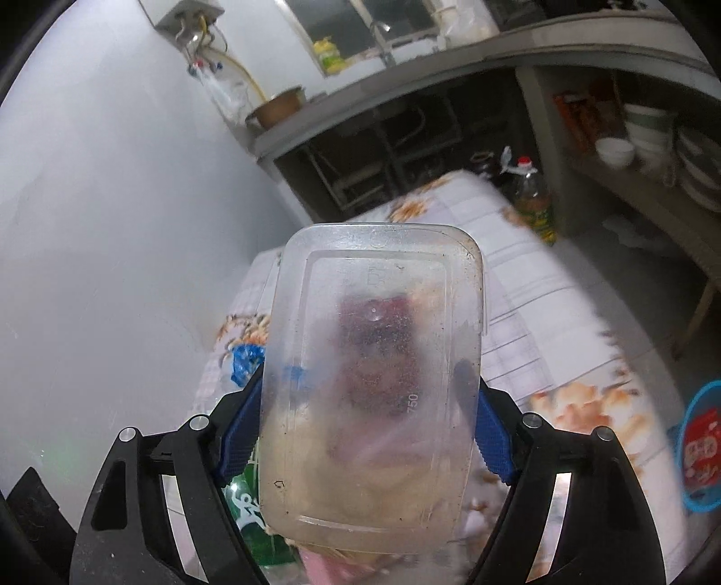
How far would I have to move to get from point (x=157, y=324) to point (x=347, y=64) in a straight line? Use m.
That's roughly 1.456 meters.
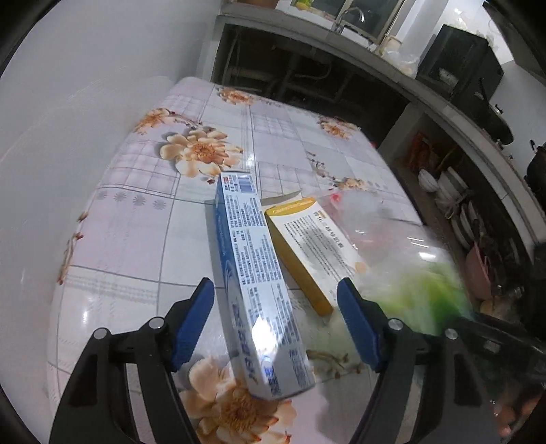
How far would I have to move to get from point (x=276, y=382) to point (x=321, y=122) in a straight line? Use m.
That's roughly 0.571 meters.
